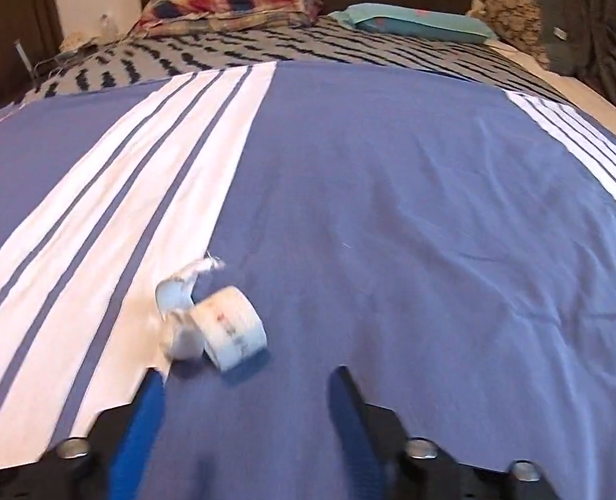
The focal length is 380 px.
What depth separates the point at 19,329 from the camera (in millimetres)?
184

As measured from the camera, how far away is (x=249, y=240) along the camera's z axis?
0.809 ft

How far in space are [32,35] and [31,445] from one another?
1.989 meters

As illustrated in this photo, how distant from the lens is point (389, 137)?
387 mm

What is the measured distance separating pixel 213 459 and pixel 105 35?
2.004 meters

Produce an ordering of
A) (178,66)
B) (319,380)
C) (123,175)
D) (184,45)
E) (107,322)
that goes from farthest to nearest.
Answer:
(184,45), (178,66), (123,175), (107,322), (319,380)

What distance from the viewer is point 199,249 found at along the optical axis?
240mm

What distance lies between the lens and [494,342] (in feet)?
0.605

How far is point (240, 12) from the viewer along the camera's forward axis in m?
1.119

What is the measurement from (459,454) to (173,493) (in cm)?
12.0

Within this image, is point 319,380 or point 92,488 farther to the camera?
point 319,380

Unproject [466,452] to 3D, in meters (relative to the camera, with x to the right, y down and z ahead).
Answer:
(0.072, 0.083, 0.136)

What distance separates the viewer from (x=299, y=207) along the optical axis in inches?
10.94

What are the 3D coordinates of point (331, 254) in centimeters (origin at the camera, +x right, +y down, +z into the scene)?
(1.4, 0.3, 23.7)

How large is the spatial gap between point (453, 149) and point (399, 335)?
26.9 centimetres

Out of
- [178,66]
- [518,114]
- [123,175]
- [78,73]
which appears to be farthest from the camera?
[78,73]

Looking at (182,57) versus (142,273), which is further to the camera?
(182,57)

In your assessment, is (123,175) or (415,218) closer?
(415,218)

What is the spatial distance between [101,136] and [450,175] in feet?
1.359

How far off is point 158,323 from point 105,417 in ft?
0.387

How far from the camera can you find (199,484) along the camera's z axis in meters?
0.126

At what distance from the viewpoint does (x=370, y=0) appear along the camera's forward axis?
1.326 meters

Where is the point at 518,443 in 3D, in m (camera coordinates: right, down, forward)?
(0.101, 0.083, 0.138)
